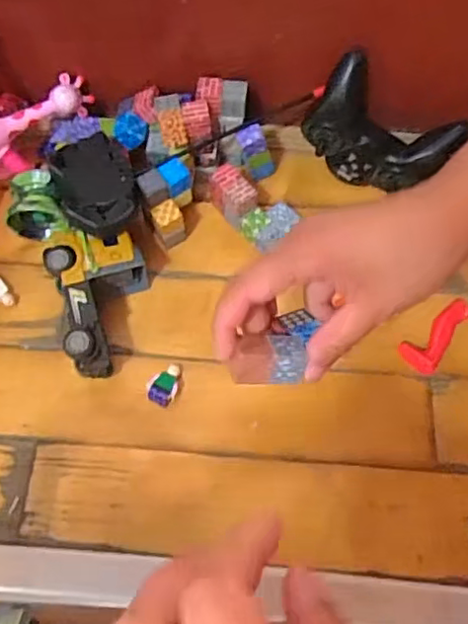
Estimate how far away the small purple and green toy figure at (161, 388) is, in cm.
48.6
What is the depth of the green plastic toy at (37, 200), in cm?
52.6
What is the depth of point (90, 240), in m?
0.47
